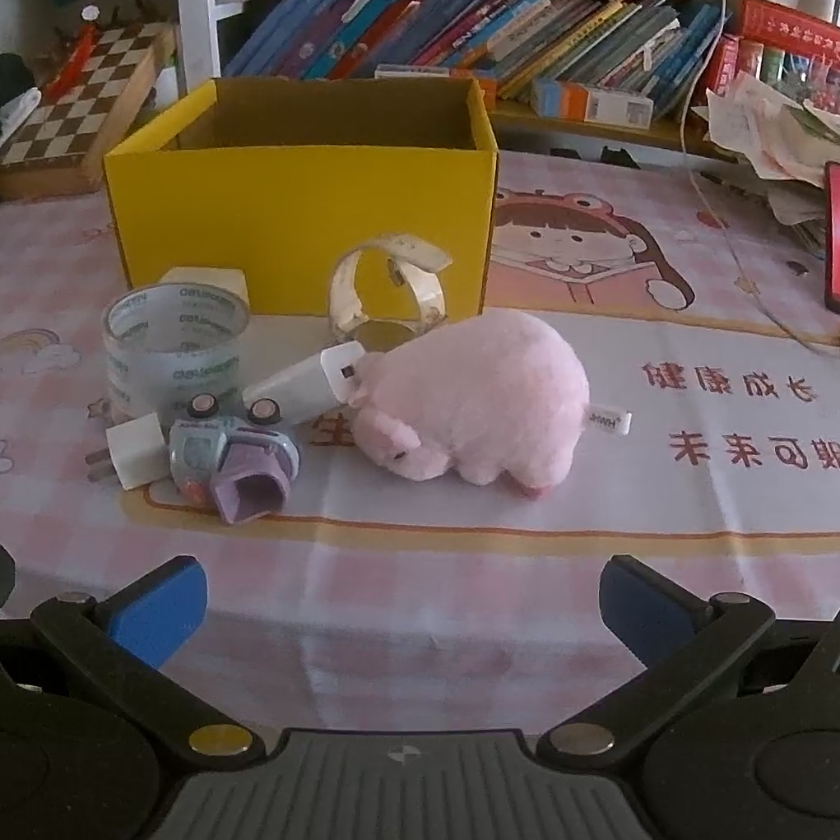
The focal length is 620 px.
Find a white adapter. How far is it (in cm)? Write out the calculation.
Pixel: (310, 382)
Opposite edges: (250, 420), (357, 367)
Span in pixels = sqrt((357 - 250)**2 + (420 - 367)**2) = 119 px
True span ~ 5.7 cm
Depth = focal length * true span / span in pixels = 620 * 5.7 / 119 = 29.7 cm
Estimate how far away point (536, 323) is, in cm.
27.7
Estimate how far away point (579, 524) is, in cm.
28.2
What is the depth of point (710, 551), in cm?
26.9
